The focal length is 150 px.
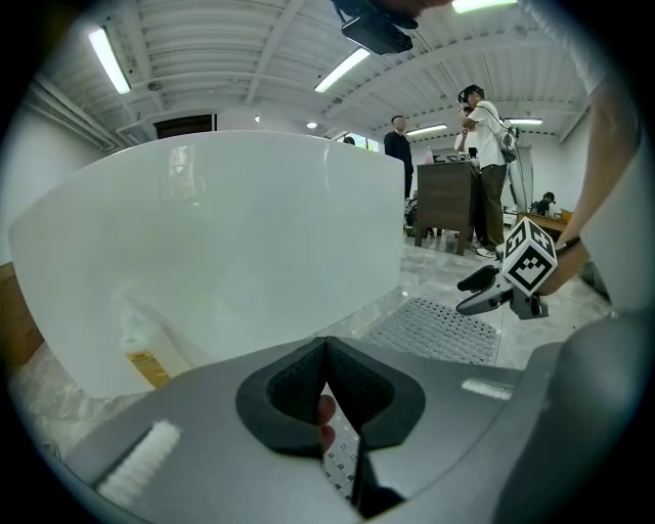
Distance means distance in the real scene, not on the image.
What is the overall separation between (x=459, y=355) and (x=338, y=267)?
451 millimetres

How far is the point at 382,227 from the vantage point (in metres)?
0.550

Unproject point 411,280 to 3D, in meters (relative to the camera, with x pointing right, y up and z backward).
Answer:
(0.452, -0.106, -0.773)

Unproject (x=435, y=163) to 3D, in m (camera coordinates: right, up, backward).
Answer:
(0.916, 0.841, -1.033)

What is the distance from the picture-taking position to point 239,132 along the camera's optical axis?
236 mm

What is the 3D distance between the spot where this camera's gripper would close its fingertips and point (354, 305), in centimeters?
48.4

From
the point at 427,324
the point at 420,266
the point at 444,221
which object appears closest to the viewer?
the point at 427,324

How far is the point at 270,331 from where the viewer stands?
39.7 cm

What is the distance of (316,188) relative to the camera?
0.367 metres

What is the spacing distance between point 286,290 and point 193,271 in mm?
219

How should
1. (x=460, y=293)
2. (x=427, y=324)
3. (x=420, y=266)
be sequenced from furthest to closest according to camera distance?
(x=420, y=266) → (x=460, y=293) → (x=427, y=324)

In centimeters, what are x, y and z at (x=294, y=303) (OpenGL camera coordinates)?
(-9.5, -11.8, -41.7)

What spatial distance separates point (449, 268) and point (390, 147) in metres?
1.768

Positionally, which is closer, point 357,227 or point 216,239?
point 216,239

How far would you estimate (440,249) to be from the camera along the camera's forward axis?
4.274 feet

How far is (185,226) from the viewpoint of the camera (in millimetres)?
231

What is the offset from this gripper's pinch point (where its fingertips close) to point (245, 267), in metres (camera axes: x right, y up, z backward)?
(-0.193, 0.039, -0.209)

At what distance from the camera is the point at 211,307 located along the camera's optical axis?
0.962ft

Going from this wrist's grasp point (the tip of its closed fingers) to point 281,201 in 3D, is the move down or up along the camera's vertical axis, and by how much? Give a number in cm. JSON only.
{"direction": "up", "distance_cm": 19.0}

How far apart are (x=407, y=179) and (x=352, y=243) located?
208.1 centimetres

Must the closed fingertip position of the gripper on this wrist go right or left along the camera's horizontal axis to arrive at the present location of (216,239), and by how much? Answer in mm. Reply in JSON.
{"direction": "left", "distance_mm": 234}

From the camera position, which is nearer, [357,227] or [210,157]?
[210,157]

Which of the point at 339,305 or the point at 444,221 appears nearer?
the point at 339,305

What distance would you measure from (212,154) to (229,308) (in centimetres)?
33.4

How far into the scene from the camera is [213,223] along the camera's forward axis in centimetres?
26.0

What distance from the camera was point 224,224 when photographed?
0.898 feet

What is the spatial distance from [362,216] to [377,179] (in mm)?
144
